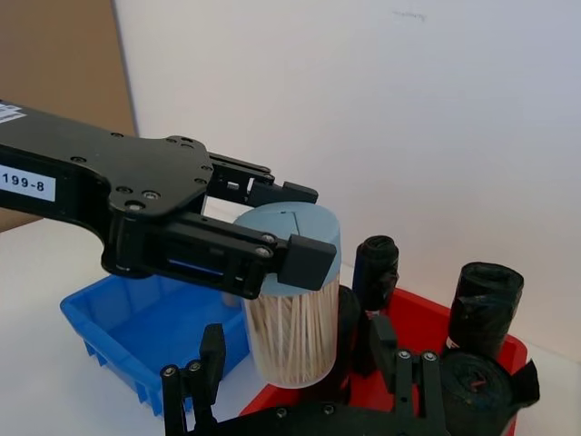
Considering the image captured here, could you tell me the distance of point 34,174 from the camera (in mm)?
120

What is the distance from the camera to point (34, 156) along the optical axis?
117 millimetres

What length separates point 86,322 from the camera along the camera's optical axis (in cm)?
36.2

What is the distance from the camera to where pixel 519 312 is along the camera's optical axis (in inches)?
17.32

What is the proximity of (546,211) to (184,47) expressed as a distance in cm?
58.9

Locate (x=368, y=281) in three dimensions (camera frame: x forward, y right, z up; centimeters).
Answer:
(33.0, 7.3, -5.8)

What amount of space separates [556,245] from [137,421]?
0.47 meters

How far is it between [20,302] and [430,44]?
612 mm

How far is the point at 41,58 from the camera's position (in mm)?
628

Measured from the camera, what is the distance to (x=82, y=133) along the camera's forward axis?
0.14 m

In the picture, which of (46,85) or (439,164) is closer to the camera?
(439,164)

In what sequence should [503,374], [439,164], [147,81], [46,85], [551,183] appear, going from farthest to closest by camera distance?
[147,81], [46,85], [439,164], [551,183], [503,374]

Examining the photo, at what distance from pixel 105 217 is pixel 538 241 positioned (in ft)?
1.42

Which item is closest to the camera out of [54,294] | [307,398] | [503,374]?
[503,374]

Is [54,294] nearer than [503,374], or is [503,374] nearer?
[503,374]

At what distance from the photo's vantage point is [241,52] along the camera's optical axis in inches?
21.45

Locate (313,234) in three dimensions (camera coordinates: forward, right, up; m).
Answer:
(0.151, 0.010, -0.007)

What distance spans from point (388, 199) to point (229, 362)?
29.2 centimetres

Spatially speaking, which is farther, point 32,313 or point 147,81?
point 147,81

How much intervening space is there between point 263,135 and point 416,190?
261 millimetres

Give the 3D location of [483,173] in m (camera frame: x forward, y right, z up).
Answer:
(0.400, 0.219, 0.051)

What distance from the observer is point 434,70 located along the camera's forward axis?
39.0cm

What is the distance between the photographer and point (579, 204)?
35.6 centimetres
